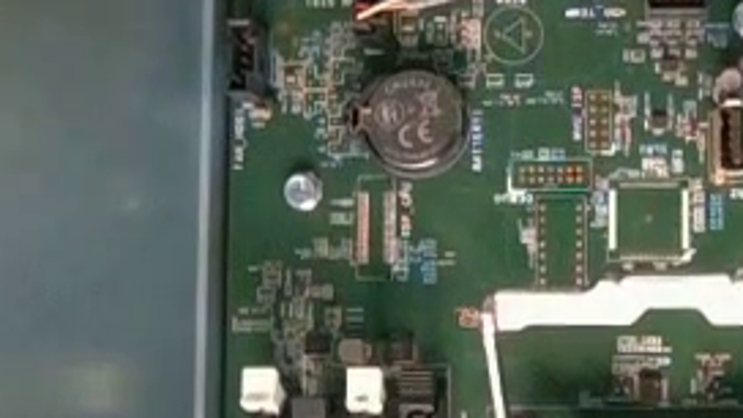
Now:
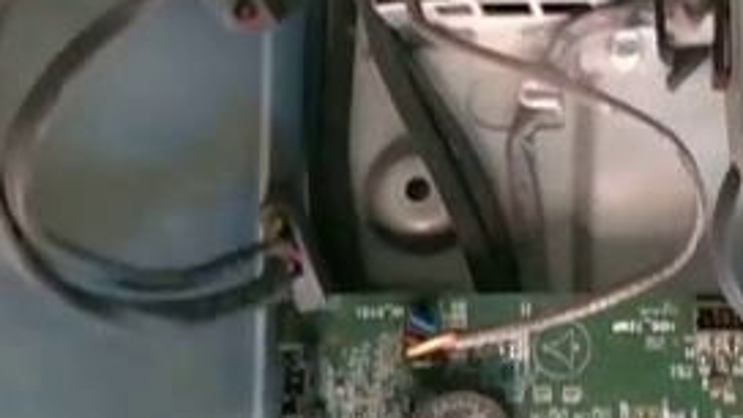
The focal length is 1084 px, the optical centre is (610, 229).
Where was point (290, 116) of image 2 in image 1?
out of view
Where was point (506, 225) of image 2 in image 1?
out of view
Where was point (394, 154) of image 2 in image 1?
out of view
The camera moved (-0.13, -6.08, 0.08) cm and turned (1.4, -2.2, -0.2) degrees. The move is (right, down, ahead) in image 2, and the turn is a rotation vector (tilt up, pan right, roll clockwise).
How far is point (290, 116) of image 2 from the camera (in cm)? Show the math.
In image 1: out of view, so can't triangulate
Estimated depth ≈ 23.8 cm
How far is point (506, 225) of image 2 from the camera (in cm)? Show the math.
In image 1: out of view, so can't triangulate
Estimated depth ≈ 24.9 cm
